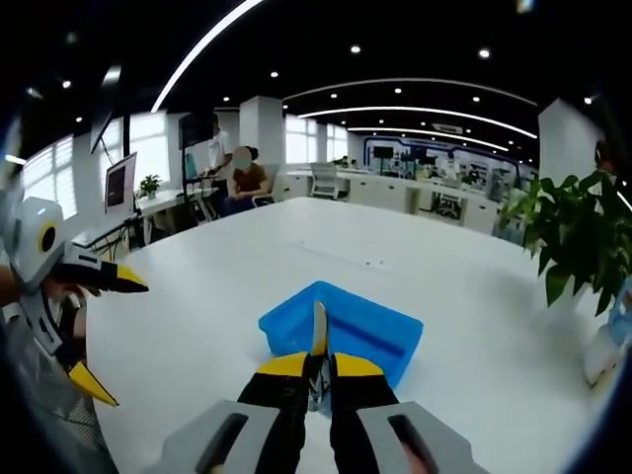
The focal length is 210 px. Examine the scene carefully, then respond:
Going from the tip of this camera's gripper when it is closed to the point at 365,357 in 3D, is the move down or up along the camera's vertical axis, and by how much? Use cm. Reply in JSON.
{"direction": "down", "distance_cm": 7.5}

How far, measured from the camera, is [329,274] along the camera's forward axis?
0.433 metres

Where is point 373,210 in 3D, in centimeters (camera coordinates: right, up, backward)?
(25.3, 18.7, -93.2)

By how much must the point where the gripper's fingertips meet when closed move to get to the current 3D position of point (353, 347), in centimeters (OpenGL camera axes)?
(4.1, -6.6, -13.1)

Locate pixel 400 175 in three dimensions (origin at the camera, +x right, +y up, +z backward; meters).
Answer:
(1.932, 1.805, -4.471)

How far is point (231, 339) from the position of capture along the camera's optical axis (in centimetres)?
26.2

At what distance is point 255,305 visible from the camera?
336 millimetres

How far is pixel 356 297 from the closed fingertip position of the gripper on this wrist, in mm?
158

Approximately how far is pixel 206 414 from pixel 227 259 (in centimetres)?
48.5

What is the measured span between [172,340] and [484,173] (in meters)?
5.771

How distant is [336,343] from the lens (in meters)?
0.263

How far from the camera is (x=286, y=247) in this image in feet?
1.816

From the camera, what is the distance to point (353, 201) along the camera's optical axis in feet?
8.876

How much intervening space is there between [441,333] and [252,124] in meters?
4.471

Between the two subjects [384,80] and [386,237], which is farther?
[384,80]

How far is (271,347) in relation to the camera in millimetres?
243

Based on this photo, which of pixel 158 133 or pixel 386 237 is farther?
pixel 158 133

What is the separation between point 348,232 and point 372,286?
0.300 metres

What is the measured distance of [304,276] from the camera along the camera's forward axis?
423mm

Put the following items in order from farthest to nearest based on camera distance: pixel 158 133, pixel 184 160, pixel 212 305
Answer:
pixel 158 133 → pixel 184 160 → pixel 212 305

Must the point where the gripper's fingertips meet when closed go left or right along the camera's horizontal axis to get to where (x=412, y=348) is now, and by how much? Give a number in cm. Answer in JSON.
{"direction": "right", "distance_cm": 9.8}

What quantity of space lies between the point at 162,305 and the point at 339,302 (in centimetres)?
33.2

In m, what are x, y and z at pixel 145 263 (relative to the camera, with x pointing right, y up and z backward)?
(-0.509, -0.035, -0.456)

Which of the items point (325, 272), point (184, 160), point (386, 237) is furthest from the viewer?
point (184, 160)

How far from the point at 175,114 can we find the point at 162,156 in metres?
0.987

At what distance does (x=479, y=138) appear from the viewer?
316.0 centimetres

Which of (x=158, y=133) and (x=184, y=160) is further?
(x=158, y=133)
